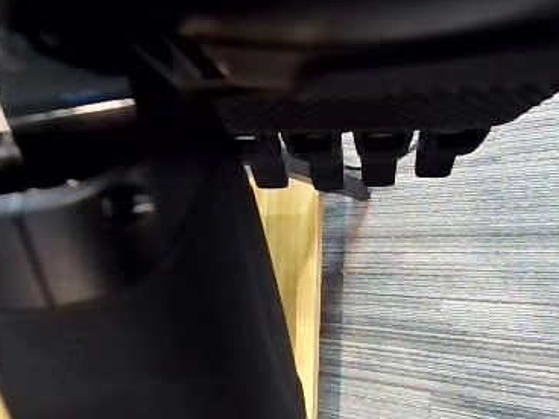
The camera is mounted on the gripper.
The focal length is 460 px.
<question>the depth at point [485, 99]? Answer in mm.</question>
<answer>62 mm</answer>
<question>Point [380, 226] — depth? Answer in mm.</question>
<answer>665 mm</answer>
<question>Let me know whether point [266, 257] is farther from the camera than 140 mm.</question>
<answer>no</answer>
<question>Can you tell how far point [532, 274] is from the camera? Answer in mm.</question>
<answer>533 mm</answer>
<question>Find out if point [383, 117] is farther than 100 mm from the camera</question>
<answer>no</answer>
